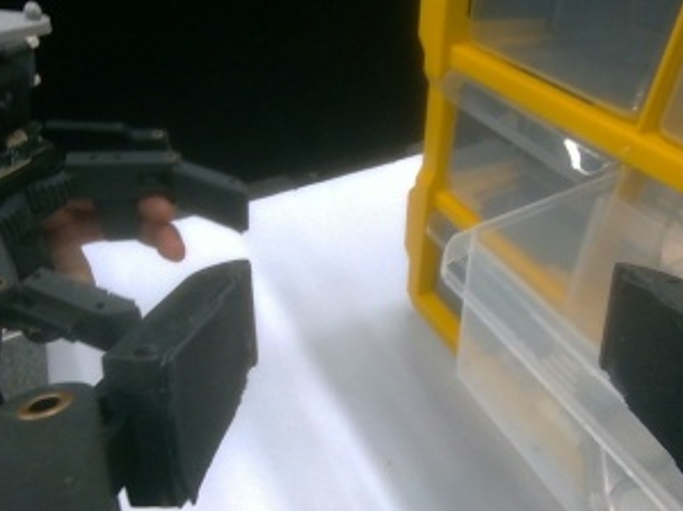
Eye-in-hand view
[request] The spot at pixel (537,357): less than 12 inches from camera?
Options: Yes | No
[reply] Yes
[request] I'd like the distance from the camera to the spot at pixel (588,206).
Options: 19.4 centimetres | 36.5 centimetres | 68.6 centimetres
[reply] 19.4 centimetres
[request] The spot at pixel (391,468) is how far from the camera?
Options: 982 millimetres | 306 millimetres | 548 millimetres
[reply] 306 millimetres
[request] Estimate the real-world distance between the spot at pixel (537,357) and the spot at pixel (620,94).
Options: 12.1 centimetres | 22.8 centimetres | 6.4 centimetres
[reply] 12.1 centimetres
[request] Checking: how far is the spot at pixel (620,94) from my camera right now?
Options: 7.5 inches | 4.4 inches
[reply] 7.5 inches
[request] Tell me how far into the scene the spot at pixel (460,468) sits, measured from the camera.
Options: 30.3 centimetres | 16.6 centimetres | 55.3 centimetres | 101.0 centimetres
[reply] 30.3 centimetres
